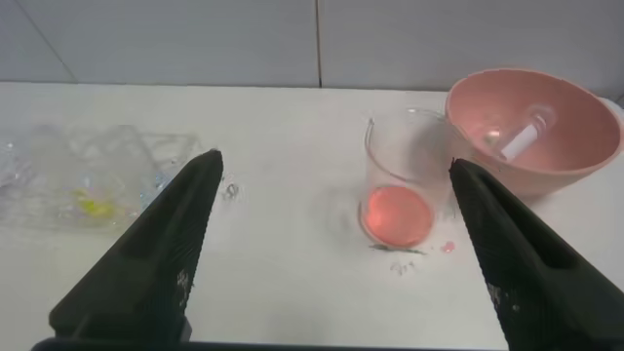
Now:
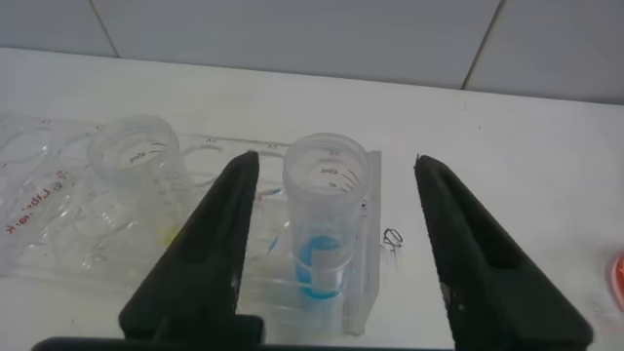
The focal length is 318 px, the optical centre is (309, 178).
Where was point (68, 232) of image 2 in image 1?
[30, 198]
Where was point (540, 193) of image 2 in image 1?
[342, 156]
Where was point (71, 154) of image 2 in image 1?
[36, 152]
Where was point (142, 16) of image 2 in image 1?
[85, 52]
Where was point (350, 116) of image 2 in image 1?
[230, 113]
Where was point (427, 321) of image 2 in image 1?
[237, 234]
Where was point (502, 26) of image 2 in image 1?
[325, 42]
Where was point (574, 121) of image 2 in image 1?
[392, 105]
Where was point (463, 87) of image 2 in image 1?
[320, 85]
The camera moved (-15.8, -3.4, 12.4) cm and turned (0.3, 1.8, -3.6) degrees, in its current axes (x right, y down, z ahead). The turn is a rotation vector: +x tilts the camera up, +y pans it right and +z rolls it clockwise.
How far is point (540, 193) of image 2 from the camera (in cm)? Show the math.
Same point in image 1: (342, 156)
Lens distortion: small
With the camera's turn undone = (342, 156) rotated by (-0.3, -1.8, 3.6) degrees = (333, 160)
Parallax in x = 333 - 540 = -207 px
Pixels from centre = 333 - 309 = 24 px
Depth = (focal length * move right - pixels from centre * move ahead) / parallax = (318 * (-15.8) - 24 * 12.4) / (-207) = (-5024.4 - 297.6) / (-207) = -5322 / (-207) = 25.7 cm
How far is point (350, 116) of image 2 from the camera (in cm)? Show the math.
Same point in image 1: (230, 113)
Lens distortion: small
With the camera's turn undone = (230, 113) rotated by (-0.3, -1.8, 3.6) degrees = (224, 109)
Parallax in x = 224 - 350 = -126 px
Pixels from centre = 224 - 309 = -85 px
Depth = (focal length * move right - pixels from centre * move ahead) / parallax = (318 * (-15.8) - (-85) * 12.4) / (-126) = (-5024.4 - (-1054)) / (-126) = -3970.4 / (-126) = 31.5 cm
